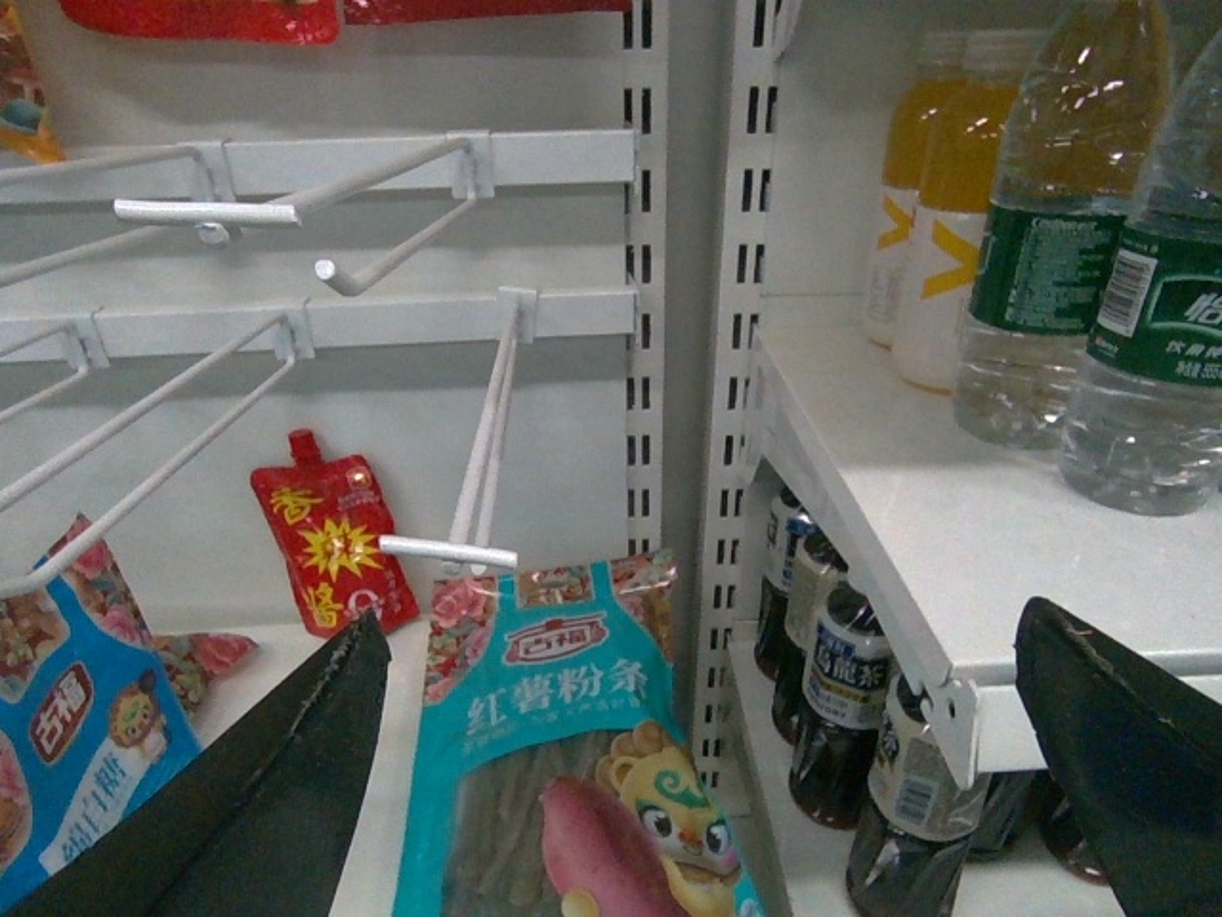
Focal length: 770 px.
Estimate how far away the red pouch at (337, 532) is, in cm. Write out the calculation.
Actual size ≈ 8.8 cm
Edge pixels: (282, 553), (389, 513)
Size in the image = √((389 − 282)² + (553 − 513)²) = 114 px
Depth = focal length × actual size / size in the image = 770 × 8.8 / 114 = 59.4 cm
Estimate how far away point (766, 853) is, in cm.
56.2
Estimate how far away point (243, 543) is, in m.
0.60
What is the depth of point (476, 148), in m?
0.44
